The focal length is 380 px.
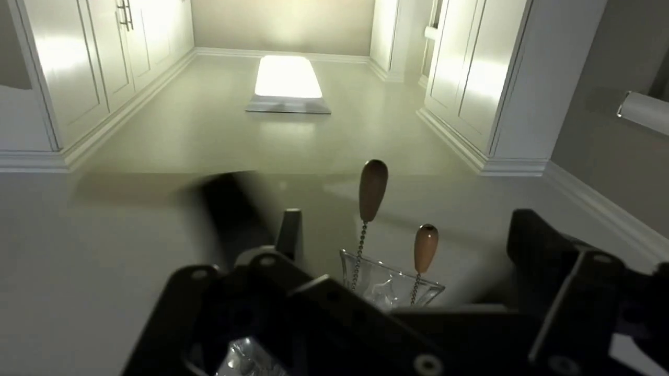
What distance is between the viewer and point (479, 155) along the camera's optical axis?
1.92 m

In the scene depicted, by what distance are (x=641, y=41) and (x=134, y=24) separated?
8.125ft

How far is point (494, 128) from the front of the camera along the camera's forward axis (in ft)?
5.92

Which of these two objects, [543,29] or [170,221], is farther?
[543,29]

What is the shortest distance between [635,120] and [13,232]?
213.6cm

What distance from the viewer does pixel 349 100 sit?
291.9 centimetres

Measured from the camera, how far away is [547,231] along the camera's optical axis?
0.14 m

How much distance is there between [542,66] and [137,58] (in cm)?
218.3

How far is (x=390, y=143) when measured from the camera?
7.128 feet

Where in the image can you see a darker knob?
[373,190]

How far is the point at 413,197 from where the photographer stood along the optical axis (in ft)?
5.24

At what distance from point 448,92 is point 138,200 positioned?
1774 millimetres

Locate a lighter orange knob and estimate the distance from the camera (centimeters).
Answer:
(425, 247), 31.1 centimeters

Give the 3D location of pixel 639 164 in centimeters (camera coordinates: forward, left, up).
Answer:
(142.4, -112.3, 9.2)

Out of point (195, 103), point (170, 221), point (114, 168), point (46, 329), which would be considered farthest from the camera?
point (195, 103)

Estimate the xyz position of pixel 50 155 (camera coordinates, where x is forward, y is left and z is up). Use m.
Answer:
(1.498, 1.115, 0.130)

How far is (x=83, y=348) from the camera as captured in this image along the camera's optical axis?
83.4 centimetres

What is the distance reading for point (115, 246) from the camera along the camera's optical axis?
1.15m

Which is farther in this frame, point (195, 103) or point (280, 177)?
point (195, 103)
